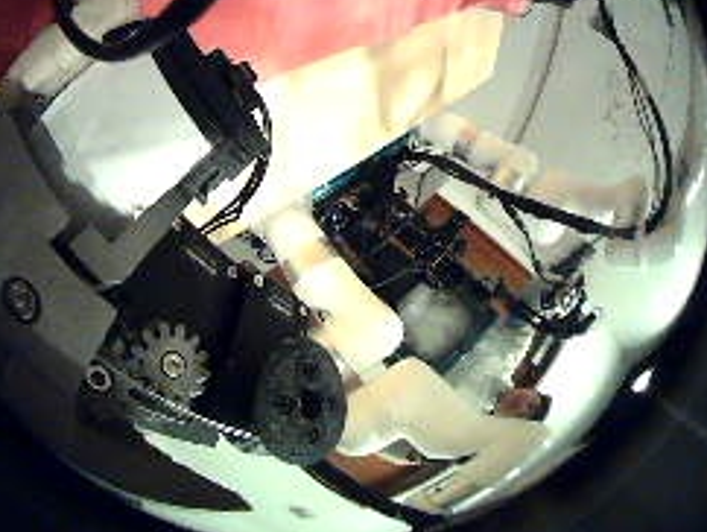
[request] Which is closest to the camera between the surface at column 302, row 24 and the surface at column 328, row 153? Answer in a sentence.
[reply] The surface at column 302, row 24 is nearer the lens.
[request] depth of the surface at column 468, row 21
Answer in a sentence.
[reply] It's 24.9 cm away.
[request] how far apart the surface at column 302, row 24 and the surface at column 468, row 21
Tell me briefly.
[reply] Roughly 44.4 cm.
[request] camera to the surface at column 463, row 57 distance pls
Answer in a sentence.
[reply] Its depth is about 33.4 cm.
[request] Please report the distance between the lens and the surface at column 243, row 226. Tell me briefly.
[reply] 34.6 cm or so.
